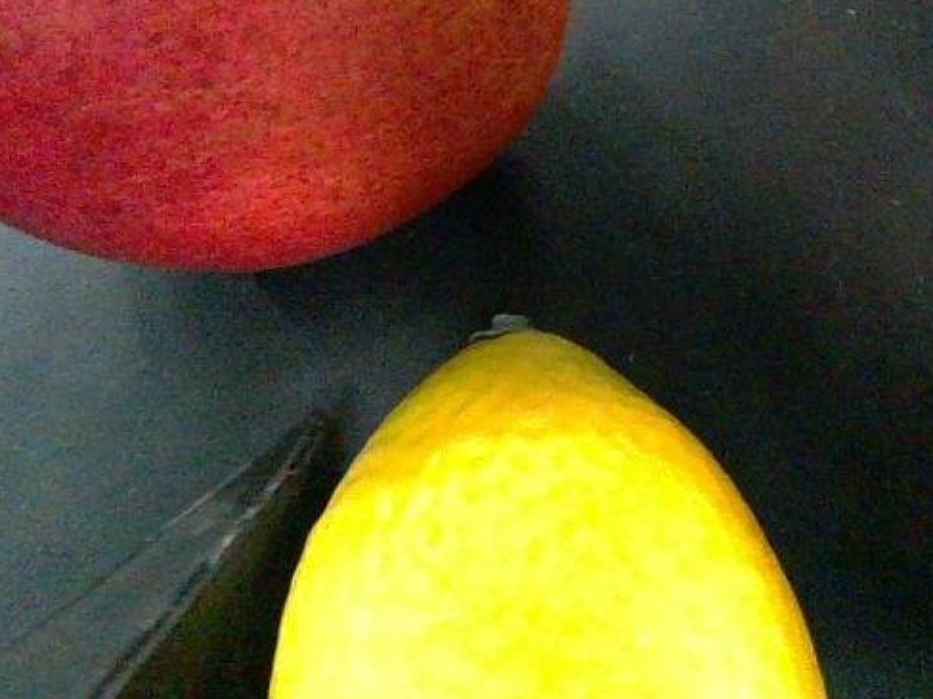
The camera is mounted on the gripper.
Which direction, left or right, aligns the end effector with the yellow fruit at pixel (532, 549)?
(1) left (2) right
(1)
